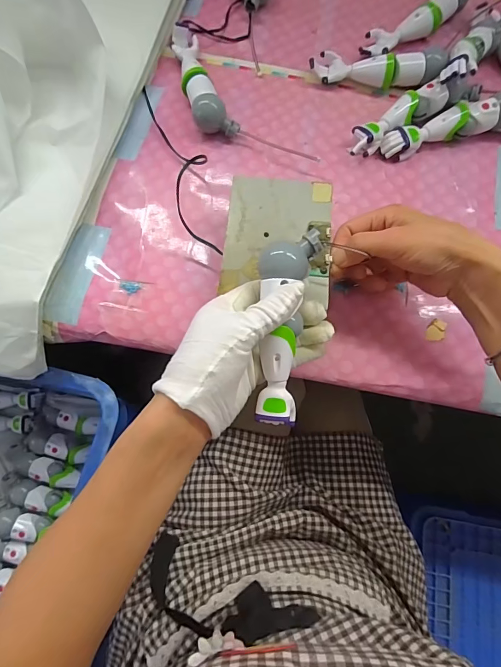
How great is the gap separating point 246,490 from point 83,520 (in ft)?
0.74

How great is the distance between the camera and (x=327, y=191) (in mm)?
335

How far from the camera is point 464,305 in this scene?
292 mm

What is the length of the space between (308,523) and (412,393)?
0.21 metres

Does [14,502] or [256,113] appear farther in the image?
[14,502]

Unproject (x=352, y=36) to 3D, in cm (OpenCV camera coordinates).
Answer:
(12.6, -36.7, 45.5)

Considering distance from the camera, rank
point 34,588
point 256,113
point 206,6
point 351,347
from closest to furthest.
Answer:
point 34,588 → point 351,347 → point 256,113 → point 206,6

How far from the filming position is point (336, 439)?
1.649ft

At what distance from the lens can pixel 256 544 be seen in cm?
43.7

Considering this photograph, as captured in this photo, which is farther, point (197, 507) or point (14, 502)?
point (14, 502)

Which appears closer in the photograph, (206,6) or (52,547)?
(52,547)

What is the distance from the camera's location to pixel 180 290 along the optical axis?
36.5cm

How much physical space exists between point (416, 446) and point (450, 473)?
0.344 feet

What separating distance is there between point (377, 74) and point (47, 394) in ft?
1.98

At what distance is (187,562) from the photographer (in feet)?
1.38

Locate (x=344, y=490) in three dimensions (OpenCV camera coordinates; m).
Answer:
(0.123, 0.206, 0.483)

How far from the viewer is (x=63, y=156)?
0.38 meters

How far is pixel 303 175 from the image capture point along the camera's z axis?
15.59 inches

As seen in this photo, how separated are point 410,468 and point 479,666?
0.48 meters

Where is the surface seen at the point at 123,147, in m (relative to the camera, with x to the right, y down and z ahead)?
(-0.141, -0.207, 0.409)

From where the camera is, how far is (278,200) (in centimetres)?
33.1

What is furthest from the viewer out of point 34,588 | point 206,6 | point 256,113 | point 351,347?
point 206,6

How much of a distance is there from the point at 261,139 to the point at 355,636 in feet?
1.54
